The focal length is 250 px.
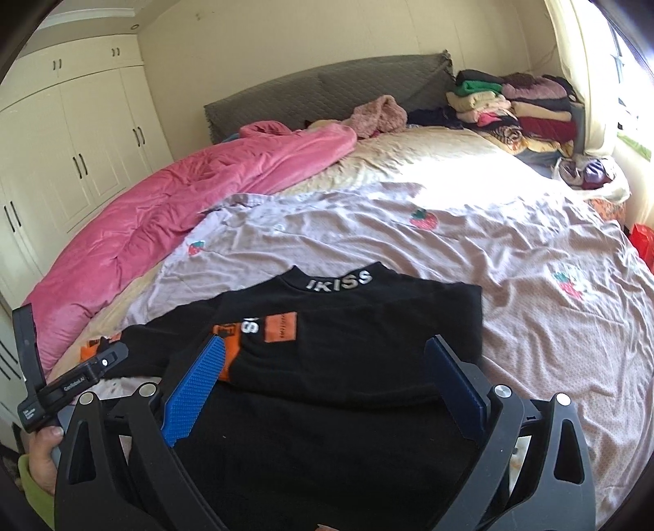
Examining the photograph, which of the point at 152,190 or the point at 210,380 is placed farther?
the point at 152,190

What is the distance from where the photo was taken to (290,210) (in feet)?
2.087

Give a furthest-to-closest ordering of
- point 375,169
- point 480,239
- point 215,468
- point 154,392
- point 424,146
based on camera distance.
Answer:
point 424,146
point 375,169
point 480,239
point 215,468
point 154,392

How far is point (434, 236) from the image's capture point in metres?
0.408

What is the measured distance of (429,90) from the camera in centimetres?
145.2

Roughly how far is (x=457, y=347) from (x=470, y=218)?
10.75 inches

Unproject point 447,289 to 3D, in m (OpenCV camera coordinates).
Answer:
(0.156, 0.027, 0.292)

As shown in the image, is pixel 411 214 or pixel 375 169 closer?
pixel 411 214

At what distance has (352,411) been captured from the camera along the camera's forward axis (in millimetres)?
214

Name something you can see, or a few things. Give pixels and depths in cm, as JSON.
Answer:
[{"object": "white-lettered collar", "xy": [339, 282], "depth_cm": 35.9}, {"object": "grey headboard", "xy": [327, 90], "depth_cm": 162.9}]

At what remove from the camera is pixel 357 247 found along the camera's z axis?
0.444 m

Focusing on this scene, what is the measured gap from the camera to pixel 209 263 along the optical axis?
52.9 cm

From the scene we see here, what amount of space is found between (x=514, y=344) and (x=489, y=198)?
1.299 ft

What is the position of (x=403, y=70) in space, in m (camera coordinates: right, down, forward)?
(0.605, -1.540, 1.425)

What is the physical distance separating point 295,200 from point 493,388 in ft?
2.246

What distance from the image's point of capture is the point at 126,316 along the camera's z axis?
0.426 m

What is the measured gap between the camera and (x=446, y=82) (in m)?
1.380

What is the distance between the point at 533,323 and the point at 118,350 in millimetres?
475
